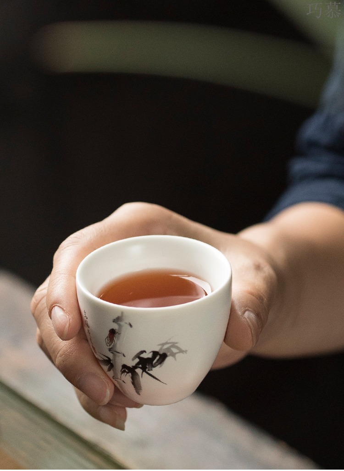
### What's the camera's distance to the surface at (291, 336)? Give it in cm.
49.2 cm

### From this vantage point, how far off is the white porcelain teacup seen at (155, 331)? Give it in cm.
32.8 cm

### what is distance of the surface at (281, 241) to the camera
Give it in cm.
49.2 cm

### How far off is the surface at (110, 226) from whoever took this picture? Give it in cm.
41.5 cm

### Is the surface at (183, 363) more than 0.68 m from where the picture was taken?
no

